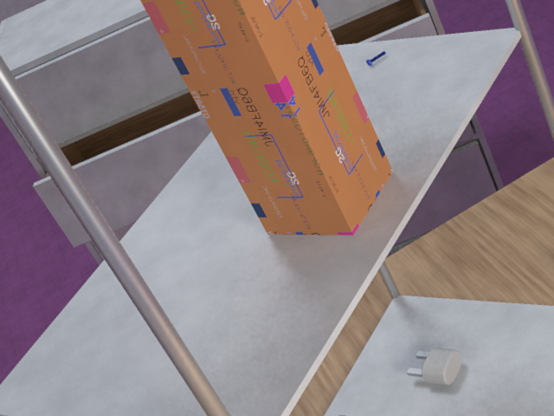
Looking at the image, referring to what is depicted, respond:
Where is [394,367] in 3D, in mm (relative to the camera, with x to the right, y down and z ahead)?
(115, 156, 1081)

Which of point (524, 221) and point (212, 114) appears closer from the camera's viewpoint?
point (212, 114)

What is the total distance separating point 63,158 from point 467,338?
66.0 centimetres

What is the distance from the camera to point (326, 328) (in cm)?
66.7

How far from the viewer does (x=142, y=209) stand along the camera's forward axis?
2.039 m

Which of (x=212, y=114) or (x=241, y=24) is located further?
(x=212, y=114)

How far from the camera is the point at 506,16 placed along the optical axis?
3.169 metres

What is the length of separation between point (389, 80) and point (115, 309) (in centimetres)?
28.5

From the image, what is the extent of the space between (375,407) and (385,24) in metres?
1.279

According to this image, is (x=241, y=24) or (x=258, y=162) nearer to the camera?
(x=241, y=24)

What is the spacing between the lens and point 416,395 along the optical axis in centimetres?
103.7

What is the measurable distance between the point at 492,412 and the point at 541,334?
0.097 meters

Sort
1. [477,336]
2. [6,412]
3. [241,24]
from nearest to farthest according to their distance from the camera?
[241,24] < [6,412] < [477,336]

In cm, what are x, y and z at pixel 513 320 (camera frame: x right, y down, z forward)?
(22.8, 10.8, 106.3)

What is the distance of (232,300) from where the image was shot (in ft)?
2.397

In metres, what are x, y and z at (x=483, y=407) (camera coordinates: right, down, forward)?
(0.186, 0.179, 0.991)

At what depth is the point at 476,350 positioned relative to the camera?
105.1 cm

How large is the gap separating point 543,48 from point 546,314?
202.1 centimetres

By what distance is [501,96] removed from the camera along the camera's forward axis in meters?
2.844

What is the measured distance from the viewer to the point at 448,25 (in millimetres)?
3271

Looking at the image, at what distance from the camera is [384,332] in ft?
3.696

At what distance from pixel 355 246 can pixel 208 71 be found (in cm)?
14.9

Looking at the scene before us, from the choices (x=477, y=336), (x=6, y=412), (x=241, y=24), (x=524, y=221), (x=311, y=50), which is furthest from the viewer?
(x=524, y=221)
